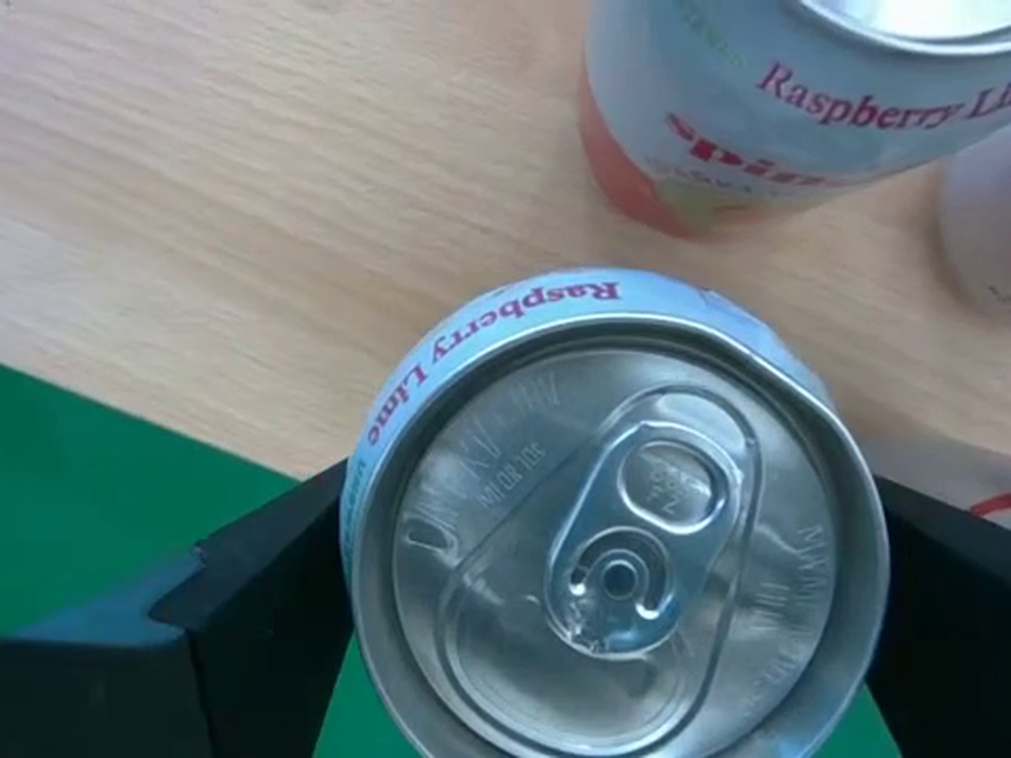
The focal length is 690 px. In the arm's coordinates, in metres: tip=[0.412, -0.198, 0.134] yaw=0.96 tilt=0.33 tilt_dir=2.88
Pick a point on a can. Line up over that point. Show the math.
Can: at (611, 535)
Where the gripper would land: (610, 497)
Error right in the picture ≈ 0.001 m
Error up in the picture ≈ 0.004 m
Picture right, in the arm's axes = (cos(yaw), sin(yaw)) = (cos(0.96), sin(0.96)) = (0.574, 0.819)
Picture up, in the arm's axes = (-sin(yaw), cos(yaw)) = (-0.819, 0.574)
Move = error right × picture right + error up × picture up = 0.001 × (0.574, 0.819) + 0.004 × (-0.819, 0.574) = (-0.003, 0.003) m
New position = tip + move = (0.412, -0.198) + (-0.003, 0.003) = (0.409, -0.195) m
Distance to move = √((-0.003)² + 0.003²) = 0.004 m
Already lined up (within 0.02 m)? 0.004 < 0.02, so yes
